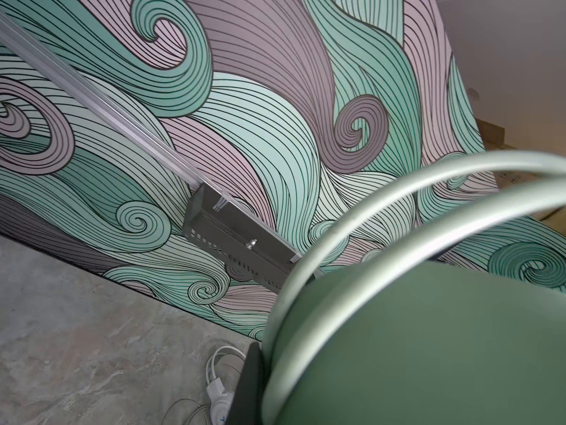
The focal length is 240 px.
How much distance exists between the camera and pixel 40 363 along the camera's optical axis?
16.20 inches

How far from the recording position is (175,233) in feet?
2.052

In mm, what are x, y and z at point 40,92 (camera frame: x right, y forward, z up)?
(-439, 403, 204)

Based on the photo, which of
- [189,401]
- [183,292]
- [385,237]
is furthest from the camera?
[385,237]

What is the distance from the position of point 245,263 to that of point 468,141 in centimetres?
65.3

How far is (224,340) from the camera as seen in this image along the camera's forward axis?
0.801 metres

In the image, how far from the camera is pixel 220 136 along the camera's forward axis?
518mm

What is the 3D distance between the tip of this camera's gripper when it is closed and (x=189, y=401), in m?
0.675

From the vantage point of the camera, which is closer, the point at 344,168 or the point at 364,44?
the point at 364,44

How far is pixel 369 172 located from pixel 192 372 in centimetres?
70.5

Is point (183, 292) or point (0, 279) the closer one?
point (0, 279)

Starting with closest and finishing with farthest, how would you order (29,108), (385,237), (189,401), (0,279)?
(29,108) < (0,279) < (189,401) < (385,237)

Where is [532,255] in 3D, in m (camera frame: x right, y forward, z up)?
(0.675, 0.698, -0.108)

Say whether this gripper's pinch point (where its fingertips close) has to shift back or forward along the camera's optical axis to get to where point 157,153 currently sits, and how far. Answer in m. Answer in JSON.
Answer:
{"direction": "forward", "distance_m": 0.378}

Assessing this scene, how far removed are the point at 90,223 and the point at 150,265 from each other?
183 millimetres

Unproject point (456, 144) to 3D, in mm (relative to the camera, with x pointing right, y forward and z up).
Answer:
(453, 666, 165)

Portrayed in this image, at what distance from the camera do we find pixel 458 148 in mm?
674

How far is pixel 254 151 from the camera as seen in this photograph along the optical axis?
0.553m

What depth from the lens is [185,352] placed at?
0.659m

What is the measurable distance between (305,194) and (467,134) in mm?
442

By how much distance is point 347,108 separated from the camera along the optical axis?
0.549 metres

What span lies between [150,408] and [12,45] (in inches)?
27.29

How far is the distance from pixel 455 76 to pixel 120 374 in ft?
3.206

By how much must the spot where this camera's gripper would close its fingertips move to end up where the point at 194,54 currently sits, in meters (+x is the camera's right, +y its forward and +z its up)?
(-0.156, 0.339, 0.324)

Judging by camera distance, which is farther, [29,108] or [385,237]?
[385,237]

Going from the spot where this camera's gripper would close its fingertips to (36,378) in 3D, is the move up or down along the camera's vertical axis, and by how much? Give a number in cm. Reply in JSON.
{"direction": "down", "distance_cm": 23.2}

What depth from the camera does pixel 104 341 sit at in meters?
0.517
